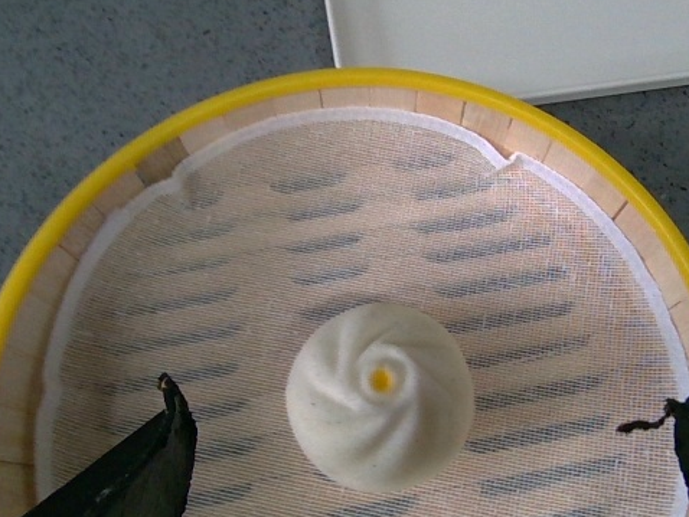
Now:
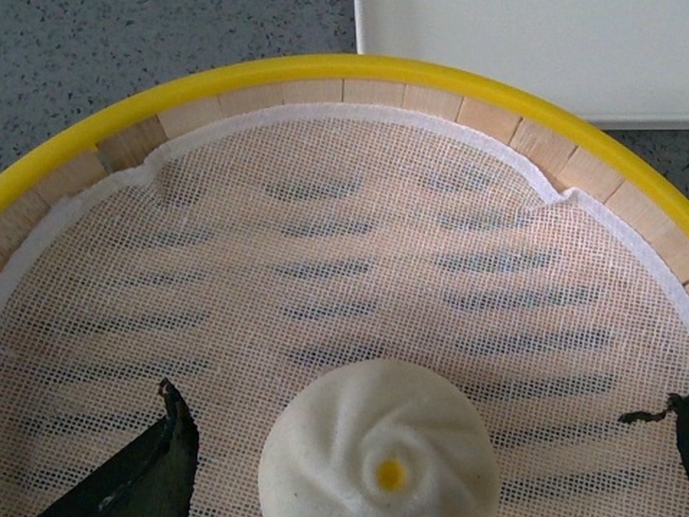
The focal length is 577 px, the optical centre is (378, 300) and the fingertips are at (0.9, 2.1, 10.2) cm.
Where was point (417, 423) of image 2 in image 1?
[399, 342]
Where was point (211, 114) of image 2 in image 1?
[219, 130]
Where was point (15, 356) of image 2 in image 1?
[91, 336]
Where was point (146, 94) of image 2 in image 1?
[165, 122]
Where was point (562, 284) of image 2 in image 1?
[520, 233]
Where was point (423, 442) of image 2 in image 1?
[404, 355]
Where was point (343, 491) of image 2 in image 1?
[347, 396]
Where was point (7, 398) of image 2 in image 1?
[90, 368]
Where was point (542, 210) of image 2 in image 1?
[497, 175]
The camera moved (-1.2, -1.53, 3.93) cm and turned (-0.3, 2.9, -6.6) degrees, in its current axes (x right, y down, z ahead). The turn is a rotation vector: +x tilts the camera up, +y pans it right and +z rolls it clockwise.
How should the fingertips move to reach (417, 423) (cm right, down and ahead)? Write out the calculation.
In image 1: (399, 342)
Lens distortion: small
Without the rotation = (399, 342) rotated by (0.3, -2.9, 6.6) degrees = (365, 339)
Parallax in y = 339 - 423 = -84 px
Pixels from centre = 339 - 300 = 39 px
Depth = (focal length * move down - pixels from centre * move ahead) / parallax = (577 * (-1.53) - 39 * 3.93) / (-84) = (-882.81 - 153.27) / (-84) = -1036.08 / (-84) = 12.3 cm
Right of the camera = (x - centre x) * depth / focal length = (417 - 378) * 12.3 / 577 = 0.8 cm
Down from the camera = (y - centre y) * depth / focal length = (423 - 300) * 12.3 / 577 = 2.6 cm
From the fingertips = (right, down, depth) - fingertips = (0.8, 2.6, 12.3) - (0.9, 2.1, 10.2) = (-0.1, 0.5, 2.1) cm
Is that point where the fingertips would close? no
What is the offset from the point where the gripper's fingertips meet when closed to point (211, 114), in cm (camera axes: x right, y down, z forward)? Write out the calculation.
In image 1: (219, 130)
Lens distortion: small
Without the rotation = (219, 130) rotated by (0.3, -2.9, 6.6) degrees = (208, 105)
Parallax in y = 105 - 114 = -9 px, too small to triangulate
Depth by eye ≈ 15.7 cm
Right of the camera = (x - centre x) * depth / focal length = (211 - 378) * 15.7 / 577 = -4.5 cm
Down from the camera = (y - centre y) * depth / focal length = (114 - 300) * 15.7 / 577 = -5.1 cm
From the fingertips = (right, down, depth) - fingertips = (-4.5, -5.1, 15.7) - (0.9, 2.1, 10.2) = (-5.4, -7.2, 5.5) cm
Is that point where the fingertips would close? no
